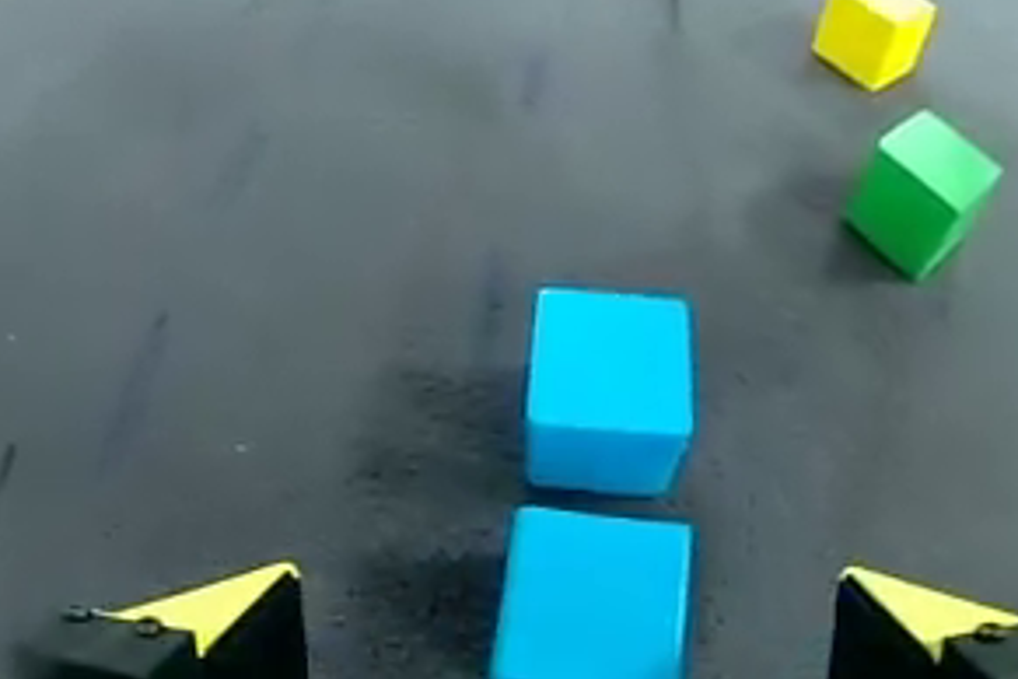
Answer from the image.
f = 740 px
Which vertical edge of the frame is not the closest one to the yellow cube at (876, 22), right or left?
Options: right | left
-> left
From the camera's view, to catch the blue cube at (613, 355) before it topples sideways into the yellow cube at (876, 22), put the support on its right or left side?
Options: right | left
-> right
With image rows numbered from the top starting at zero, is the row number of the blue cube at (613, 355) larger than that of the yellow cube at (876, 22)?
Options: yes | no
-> yes
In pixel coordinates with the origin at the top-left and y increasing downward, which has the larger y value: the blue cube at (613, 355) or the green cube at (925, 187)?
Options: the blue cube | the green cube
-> the blue cube
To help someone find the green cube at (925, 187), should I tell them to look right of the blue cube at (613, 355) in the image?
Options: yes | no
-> yes
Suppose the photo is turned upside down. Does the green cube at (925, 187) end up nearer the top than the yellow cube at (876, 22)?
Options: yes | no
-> yes
